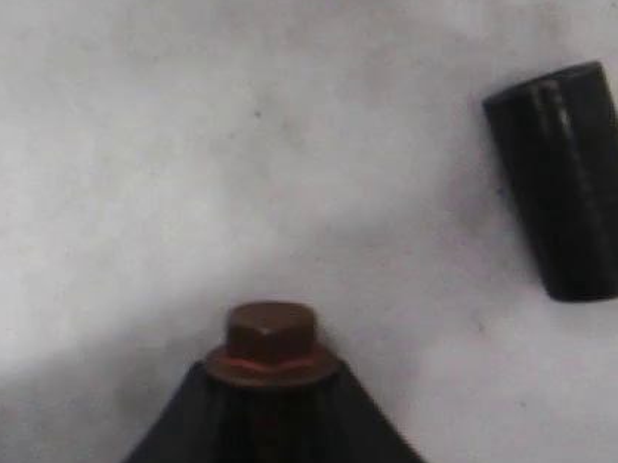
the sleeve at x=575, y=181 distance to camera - 101 millimetres
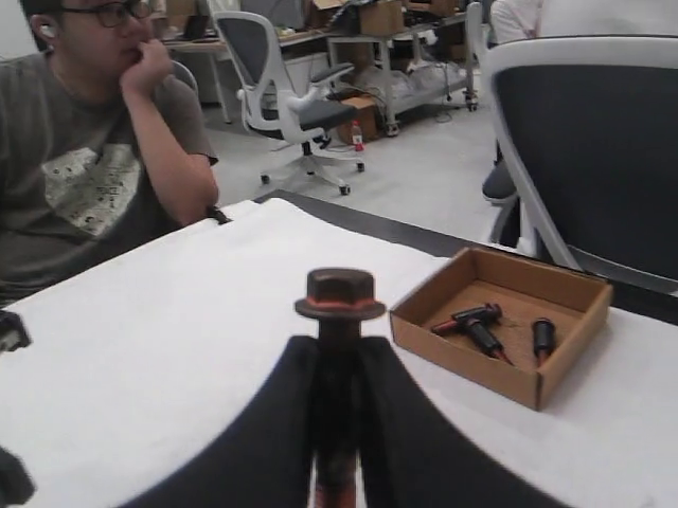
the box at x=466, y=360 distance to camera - 456 millimetres
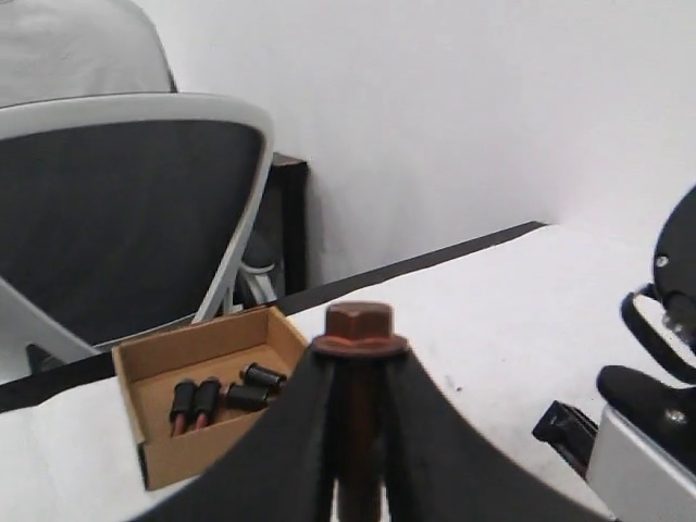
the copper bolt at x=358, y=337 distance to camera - 111 millimetres
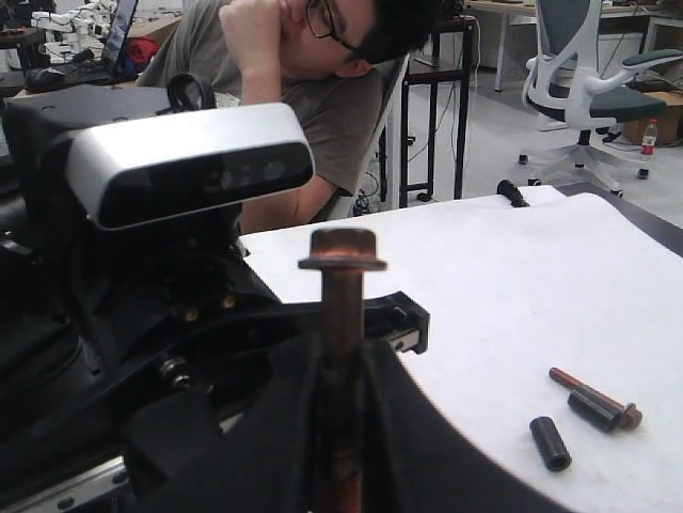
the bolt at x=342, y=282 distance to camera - 104 millimetres
